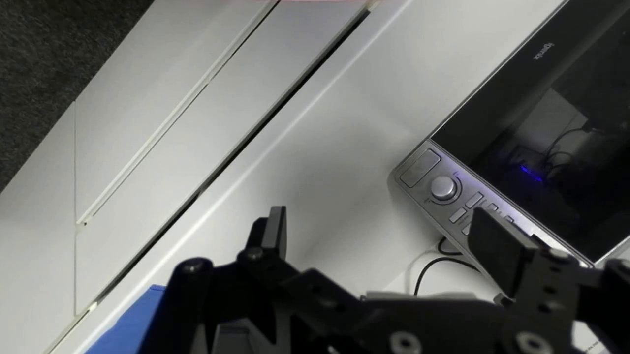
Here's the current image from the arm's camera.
Prompt: Looking at this photo, what's the depth of the round knob, in inches?
Response: 18.3 inches

Prompt: Any idea how wide the round knob is, in inches?
Response: 1.3 inches

